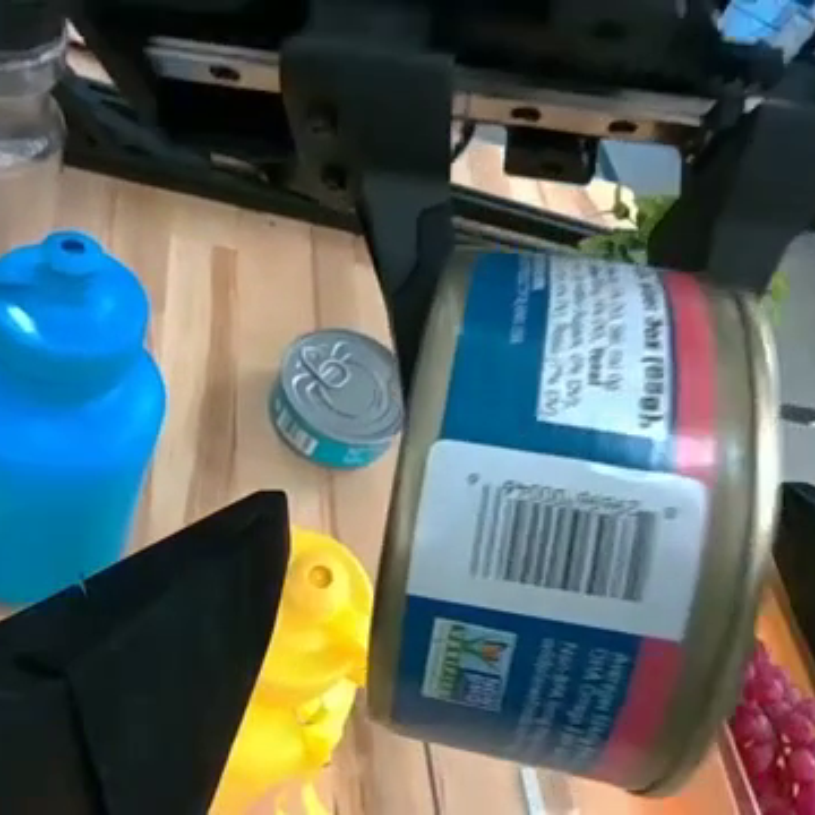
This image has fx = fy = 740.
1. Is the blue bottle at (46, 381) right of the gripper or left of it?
Left.
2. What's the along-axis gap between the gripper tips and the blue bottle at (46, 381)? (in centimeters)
Estimated 12cm.
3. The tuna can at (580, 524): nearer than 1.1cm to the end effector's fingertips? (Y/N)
N
